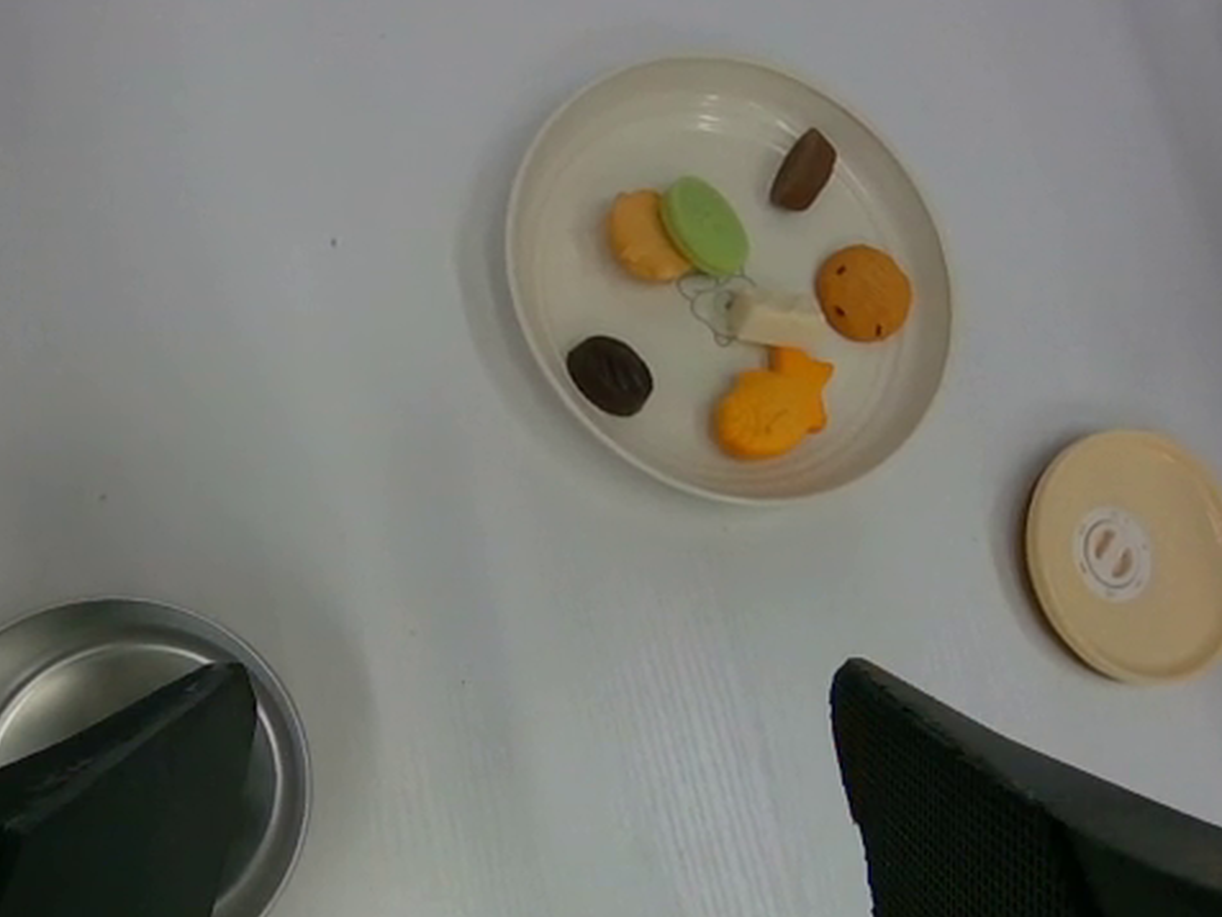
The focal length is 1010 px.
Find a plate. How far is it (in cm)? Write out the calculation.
Pixel: (658, 122)
Opposite edges: (559, 110), (897, 448)
Apparent size = √((897 − 559)² + (448 − 110)²) = 478 px
True size ≈ 19.6 cm
Depth = focal length × true size / apparent size = 1010 × 19.6 / 478 = 41.4 cm
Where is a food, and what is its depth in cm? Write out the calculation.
Pixel: (863, 294)
Opposite edges: (829, 258), (898, 327)
Apparent size = √((898 − 829)² + (327 − 258)²) = 98 px
True size ≈ 4.3 cm
Depth = focal length × true size / apparent size = 1010 × 4.3 / 98 = 44.3 cm
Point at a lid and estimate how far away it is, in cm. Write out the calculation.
Pixel: (1138, 563)
Opposite edges: (1138, 432), (1138, 681)
Apparent size = 681 − 432 = 249 px
True size ≈ 11.4 cm
Depth = focal length × true size / apparent size = 1010 × 11.4 / 249 = 46.2 cm
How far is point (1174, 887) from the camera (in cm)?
6.9
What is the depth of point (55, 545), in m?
0.353
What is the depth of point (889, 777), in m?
0.126
